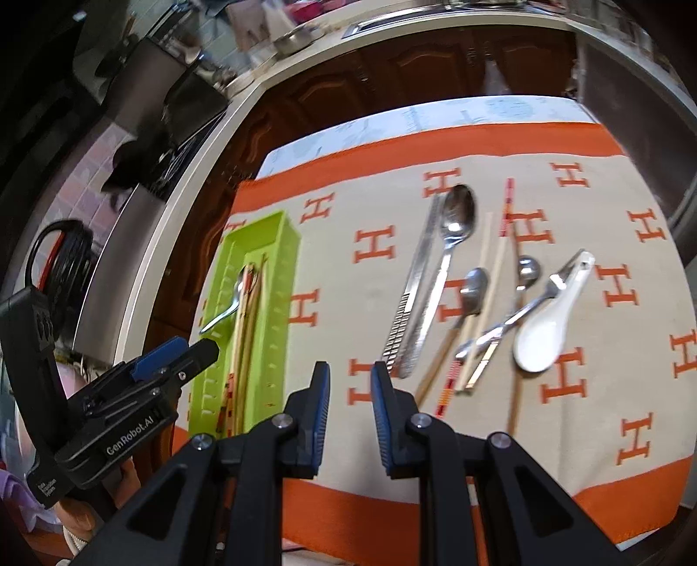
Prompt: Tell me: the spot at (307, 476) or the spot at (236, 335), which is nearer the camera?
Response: spot at (307, 476)

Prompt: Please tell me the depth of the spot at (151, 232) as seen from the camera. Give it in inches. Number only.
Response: 16.8

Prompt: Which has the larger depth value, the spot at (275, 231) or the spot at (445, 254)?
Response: spot at (275, 231)

